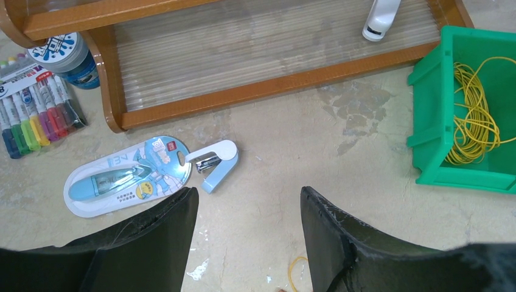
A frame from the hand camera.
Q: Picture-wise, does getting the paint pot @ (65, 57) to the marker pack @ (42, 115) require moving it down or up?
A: down
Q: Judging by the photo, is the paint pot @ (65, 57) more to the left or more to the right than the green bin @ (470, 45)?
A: left
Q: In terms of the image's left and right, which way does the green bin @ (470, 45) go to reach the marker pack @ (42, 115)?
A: left
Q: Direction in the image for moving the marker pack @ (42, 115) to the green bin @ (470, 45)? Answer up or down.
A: up
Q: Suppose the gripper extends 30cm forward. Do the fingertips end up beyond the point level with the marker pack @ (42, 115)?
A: yep
